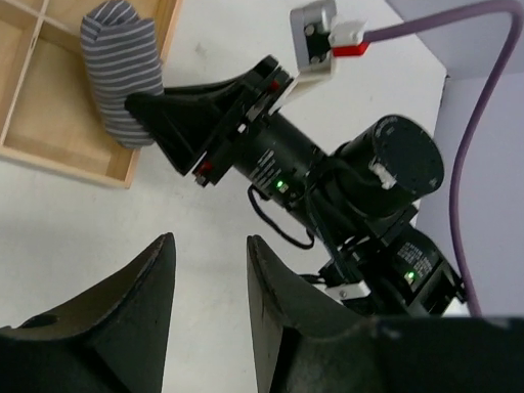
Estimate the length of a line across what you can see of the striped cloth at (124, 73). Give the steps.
Real size ≈ 5.8 cm
Edge pixels: (89, 79), (160, 67)
Size in pixels = sqrt((160 - 89)^2 + (79 - 67)^2) = 72 px
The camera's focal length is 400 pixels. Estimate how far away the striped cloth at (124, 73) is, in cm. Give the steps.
Distance from the camera = focal length * real size / size in pixels = 400 * 5.8 / 72 = 32.2 cm
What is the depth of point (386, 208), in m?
0.265
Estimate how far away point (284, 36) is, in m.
0.548
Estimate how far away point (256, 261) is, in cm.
11.2
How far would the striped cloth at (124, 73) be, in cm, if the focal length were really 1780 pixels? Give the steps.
Distance from the camera = focal length * real size / size in pixels = 1780 * 5.8 / 72 = 143.4 cm
